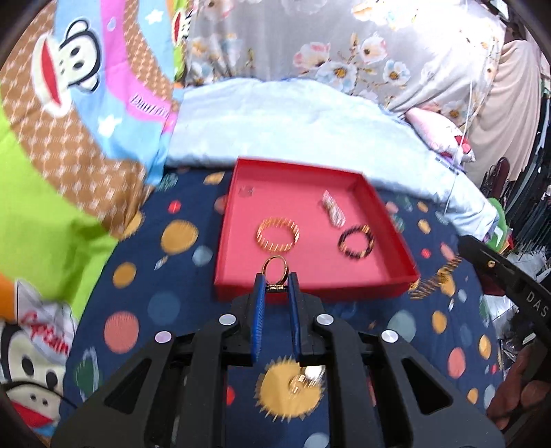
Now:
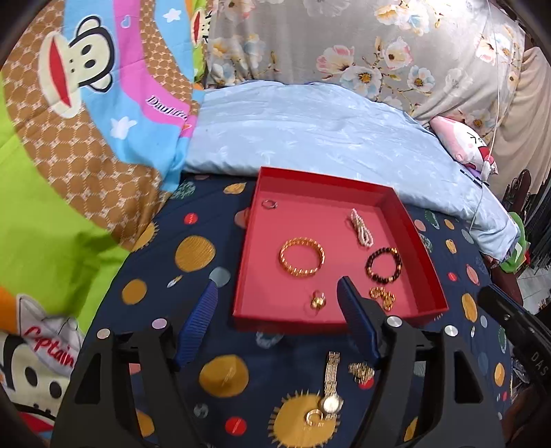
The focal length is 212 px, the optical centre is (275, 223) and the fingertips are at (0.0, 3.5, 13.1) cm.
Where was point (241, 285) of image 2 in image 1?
[222, 260]
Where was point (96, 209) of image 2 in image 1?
[87, 199]
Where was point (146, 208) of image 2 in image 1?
[132, 199]
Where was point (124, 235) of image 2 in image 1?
[113, 224]
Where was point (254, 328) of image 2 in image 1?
[235, 297]
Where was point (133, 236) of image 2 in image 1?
[122, 225]
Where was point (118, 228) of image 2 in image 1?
[108, 217]
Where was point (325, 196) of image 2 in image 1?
[298, 183]
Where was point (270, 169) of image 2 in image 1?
[246, 160]
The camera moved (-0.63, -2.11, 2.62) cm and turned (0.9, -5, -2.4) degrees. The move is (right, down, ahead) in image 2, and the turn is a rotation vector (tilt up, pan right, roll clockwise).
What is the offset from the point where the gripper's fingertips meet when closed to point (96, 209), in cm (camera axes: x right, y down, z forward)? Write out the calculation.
In image 1: (87, 199)
Lens distortion: too large to triangulate
Depth ≈ 21.2 cm
Right of the camera ≈ -24.5 cm
Down from the camera ≈ -1.9 cm
Offset = (right, down, depth) - fingertips = (-24.5, -1.9, 21.2) - (0.0, 3.5, 13.1) = (-24.5, -5.4, 8.1) cm
Between the fingers? no
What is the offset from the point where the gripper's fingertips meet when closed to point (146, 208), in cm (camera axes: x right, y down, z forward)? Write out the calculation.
In image 1: (132, 199)
Lens distortion: too large to triangulate
Depth ≈ 28.1 cm
Right of the camera ≈ -19.9 cm
Down from the camera ≈ -2.4 cm
Offset = (right, down, depth) - fingertips = (-19.9, -2.4, 28.1) - (0.0, 3.5, 13.1) = (-19.9, -5.9, 15.0) cm
Between the fingers? no
